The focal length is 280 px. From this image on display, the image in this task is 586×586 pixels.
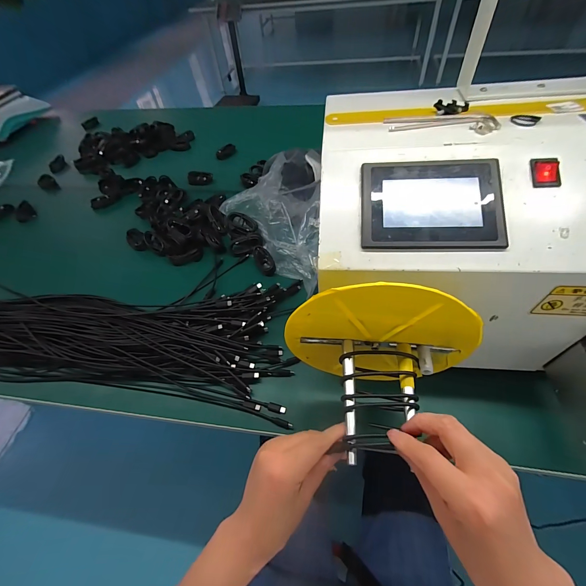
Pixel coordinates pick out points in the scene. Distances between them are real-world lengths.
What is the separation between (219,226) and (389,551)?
0.71 m

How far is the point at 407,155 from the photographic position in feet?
1.03

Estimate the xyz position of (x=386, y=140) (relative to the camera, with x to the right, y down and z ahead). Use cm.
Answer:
(10.8, -17.6, 32.9)

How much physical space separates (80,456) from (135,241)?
3.709ft

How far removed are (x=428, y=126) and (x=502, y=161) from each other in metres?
0.09

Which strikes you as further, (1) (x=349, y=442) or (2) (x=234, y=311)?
(2) (x=234, y=311)

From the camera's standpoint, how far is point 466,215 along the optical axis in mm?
285

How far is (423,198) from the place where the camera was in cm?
29.4

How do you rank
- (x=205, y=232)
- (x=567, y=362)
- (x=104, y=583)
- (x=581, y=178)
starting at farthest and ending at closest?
1. (x=104, y=583)
2. (x=205, y=232)
3. (x=567, y=362)
4. (x=581, y=178)

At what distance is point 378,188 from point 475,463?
256 mm

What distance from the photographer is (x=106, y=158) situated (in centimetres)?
92.1

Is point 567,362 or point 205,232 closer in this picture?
point 567,362

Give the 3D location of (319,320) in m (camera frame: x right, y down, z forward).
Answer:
(0.028, 0.029, 0.289)

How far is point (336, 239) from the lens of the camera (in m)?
0.30

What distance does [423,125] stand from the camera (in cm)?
33.8

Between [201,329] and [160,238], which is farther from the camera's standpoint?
[160,238]

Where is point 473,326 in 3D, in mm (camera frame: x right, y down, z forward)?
(170, 31, 266)

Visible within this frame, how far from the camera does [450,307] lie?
0.25m

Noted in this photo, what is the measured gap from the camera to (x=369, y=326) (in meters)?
0.29

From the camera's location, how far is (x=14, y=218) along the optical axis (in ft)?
2.53

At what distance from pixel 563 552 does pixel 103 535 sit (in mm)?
1894

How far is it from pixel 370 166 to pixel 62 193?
952mm

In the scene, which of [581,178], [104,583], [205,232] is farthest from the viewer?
[104,583]
